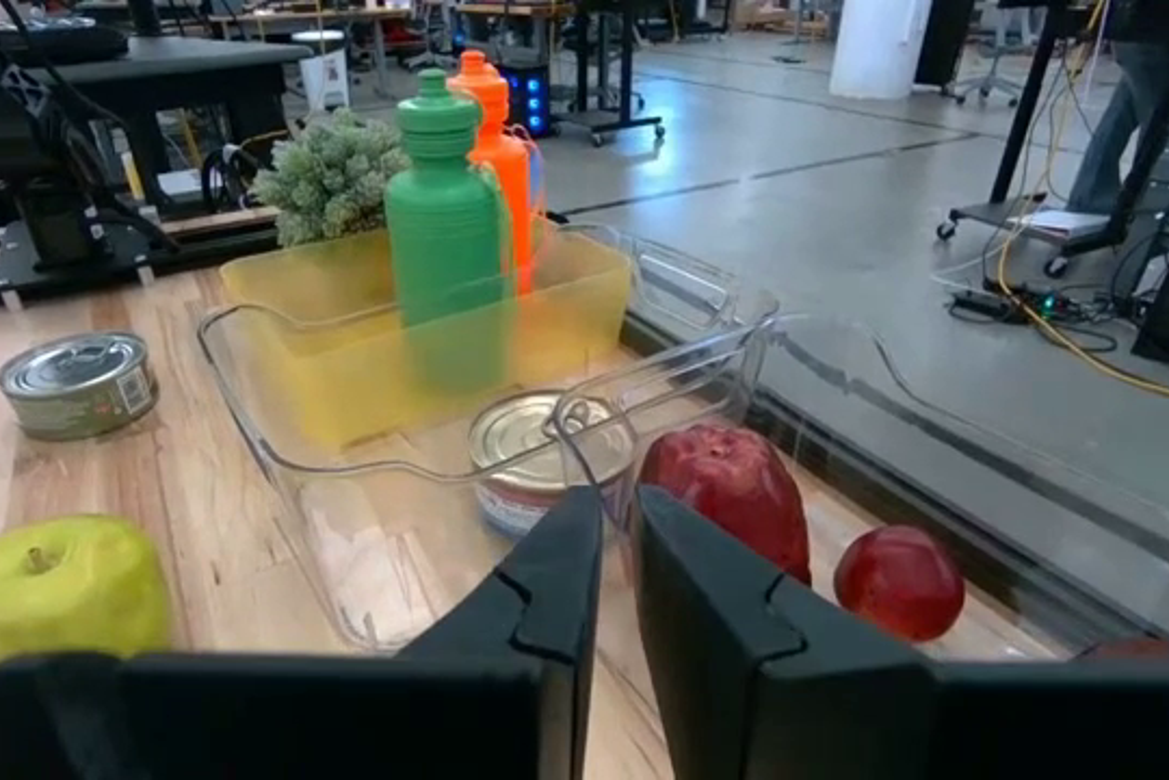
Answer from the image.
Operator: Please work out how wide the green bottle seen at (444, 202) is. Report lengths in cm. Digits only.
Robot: 7.1
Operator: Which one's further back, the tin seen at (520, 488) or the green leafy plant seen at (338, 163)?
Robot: green leafy plant
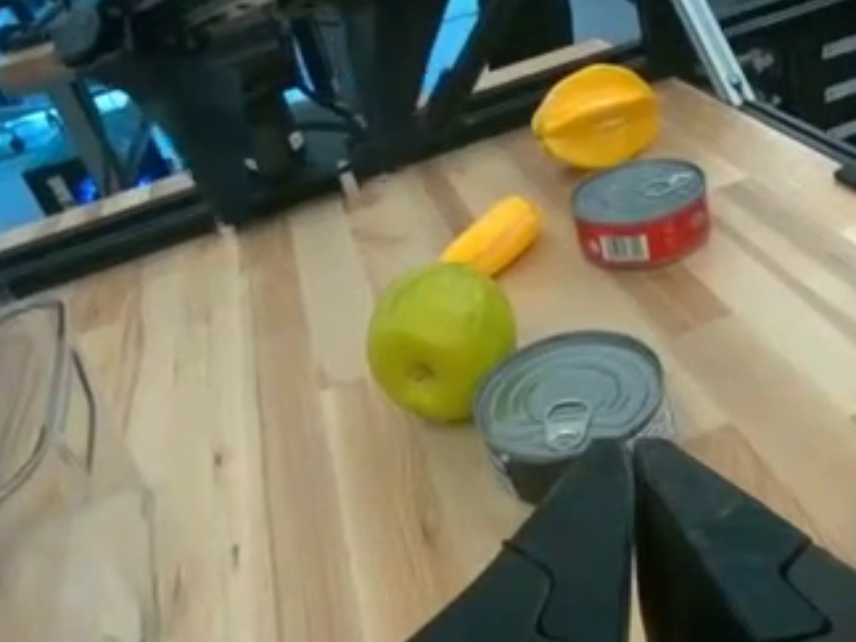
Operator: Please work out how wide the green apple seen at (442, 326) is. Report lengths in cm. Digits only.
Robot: 6.0
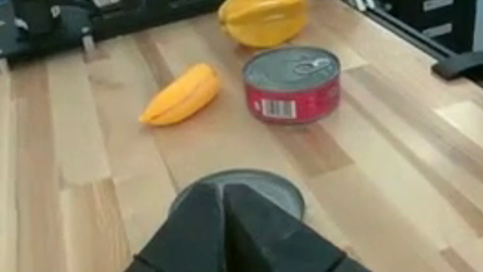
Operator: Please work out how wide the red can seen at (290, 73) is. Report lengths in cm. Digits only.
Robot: 7.7
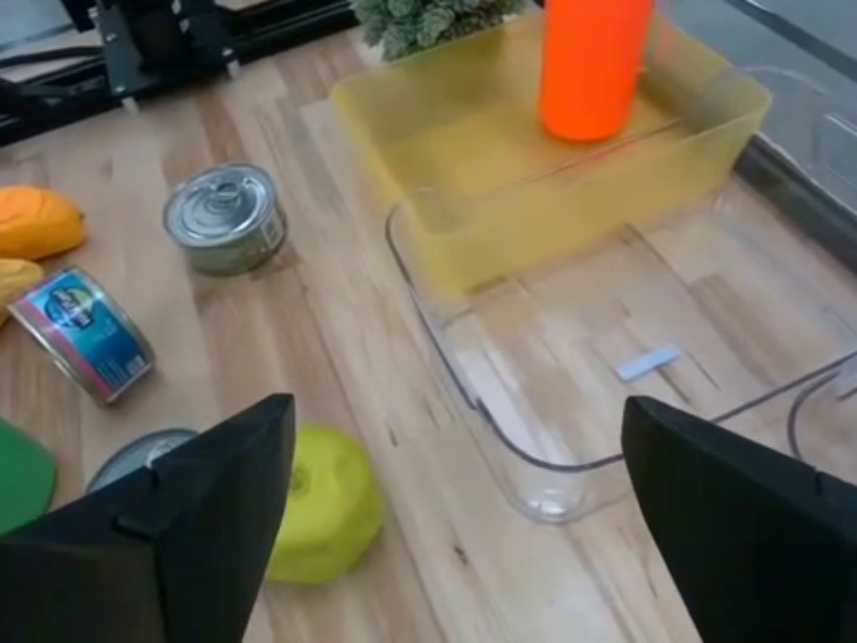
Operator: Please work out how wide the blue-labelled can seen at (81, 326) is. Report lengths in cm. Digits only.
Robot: 4.4
